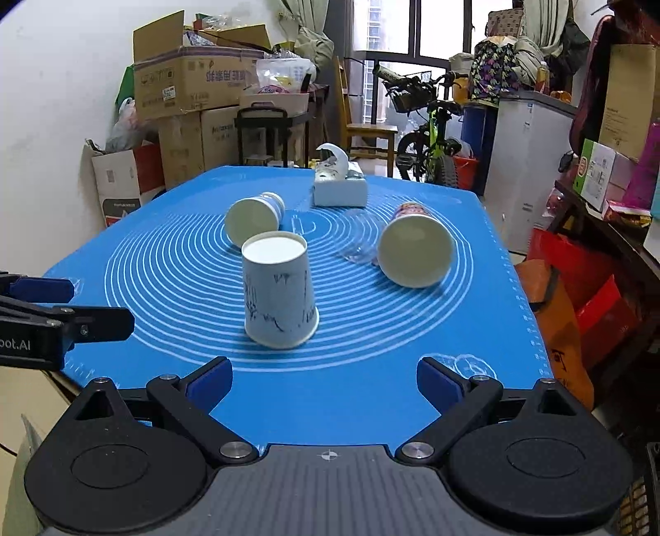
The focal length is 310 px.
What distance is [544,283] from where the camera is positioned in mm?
609

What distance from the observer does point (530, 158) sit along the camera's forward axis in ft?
3.436

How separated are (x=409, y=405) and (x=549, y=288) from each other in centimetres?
61.9

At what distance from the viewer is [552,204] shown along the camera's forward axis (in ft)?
3.296

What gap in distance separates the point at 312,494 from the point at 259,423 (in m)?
0.159

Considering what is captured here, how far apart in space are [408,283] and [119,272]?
0.355 meters

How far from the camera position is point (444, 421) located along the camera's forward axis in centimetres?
6.7

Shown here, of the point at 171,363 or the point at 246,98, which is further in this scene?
the point at 246,98

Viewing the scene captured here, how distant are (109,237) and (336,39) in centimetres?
216.3

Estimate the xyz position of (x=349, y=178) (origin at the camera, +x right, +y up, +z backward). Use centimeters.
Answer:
(3.2, 18.1, -47.5)

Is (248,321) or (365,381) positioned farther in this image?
(248,321)

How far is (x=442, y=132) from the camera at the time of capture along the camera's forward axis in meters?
0.969

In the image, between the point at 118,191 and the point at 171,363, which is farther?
the point at 118,191

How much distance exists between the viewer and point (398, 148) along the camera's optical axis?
1.672 metres

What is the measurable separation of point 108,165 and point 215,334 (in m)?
1.183

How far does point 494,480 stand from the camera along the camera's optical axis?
0.137ft

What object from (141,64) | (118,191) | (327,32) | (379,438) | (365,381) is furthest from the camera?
(327,32)

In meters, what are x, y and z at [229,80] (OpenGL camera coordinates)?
(-0.341, 0.715, -0.830)

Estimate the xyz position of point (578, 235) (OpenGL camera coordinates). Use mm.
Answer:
(955, 210, -884)

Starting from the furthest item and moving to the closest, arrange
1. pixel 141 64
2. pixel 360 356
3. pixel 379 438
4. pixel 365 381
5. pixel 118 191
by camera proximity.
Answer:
1. pixel 118 191
2. pixel 141 64
3. pixel 360 356
4. pixel 365 381
5. pixel 379 438

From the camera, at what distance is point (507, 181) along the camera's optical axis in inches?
51.94

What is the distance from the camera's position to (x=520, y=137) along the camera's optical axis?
1098mm

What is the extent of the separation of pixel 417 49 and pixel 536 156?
200.3 cm
